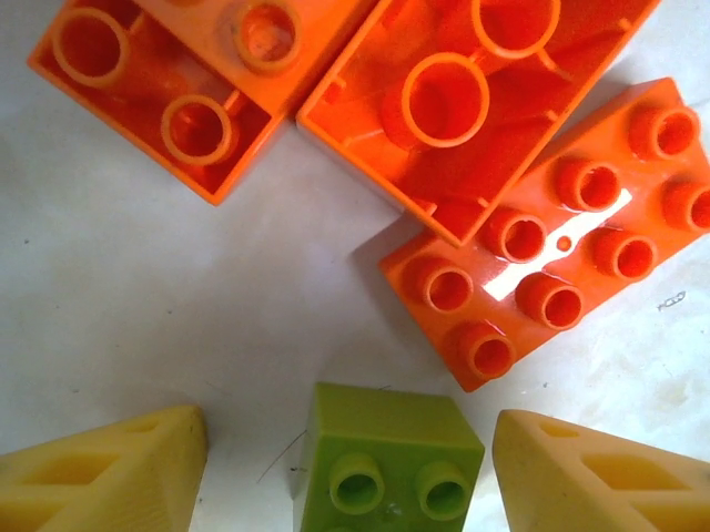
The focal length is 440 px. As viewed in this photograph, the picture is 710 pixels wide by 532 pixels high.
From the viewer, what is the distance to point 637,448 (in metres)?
0.072

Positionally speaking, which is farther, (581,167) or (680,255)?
(680,255)

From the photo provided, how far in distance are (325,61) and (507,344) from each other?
5.8 centimetres

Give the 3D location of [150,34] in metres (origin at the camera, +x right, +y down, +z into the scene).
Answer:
(-0.028, -0.033, 0.061)

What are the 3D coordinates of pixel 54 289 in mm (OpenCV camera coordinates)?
(-57, 4, 84)

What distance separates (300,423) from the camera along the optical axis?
0.096 m

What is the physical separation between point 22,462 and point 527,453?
0.273 feet

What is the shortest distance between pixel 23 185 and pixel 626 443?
11.7 cm

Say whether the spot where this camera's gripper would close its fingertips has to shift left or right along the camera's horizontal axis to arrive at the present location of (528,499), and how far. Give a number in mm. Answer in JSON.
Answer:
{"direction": "right", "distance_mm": 32}

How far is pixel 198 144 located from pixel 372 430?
2.23 inches

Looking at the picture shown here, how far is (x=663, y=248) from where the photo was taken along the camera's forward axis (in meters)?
0.084

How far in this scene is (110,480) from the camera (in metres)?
0.061

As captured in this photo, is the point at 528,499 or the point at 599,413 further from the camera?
the point at 599,413

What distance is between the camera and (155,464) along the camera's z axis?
0.071m

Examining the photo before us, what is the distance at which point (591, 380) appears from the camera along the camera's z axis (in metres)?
0.102

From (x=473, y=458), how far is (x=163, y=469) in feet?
0.179

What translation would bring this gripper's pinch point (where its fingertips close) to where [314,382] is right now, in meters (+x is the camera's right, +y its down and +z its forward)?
(-0.008, -0.010, 0.001)

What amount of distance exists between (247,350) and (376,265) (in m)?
0.032

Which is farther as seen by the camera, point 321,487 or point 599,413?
point 599,413

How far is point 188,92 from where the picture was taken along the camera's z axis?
6.7 centimetres

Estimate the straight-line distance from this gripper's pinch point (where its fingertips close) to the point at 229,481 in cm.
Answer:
3.1

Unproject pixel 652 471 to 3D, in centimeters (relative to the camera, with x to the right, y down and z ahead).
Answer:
(4.8, 3.2, 6.7)

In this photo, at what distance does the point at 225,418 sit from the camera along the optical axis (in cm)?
9.4

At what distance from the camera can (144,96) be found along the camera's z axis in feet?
0.205
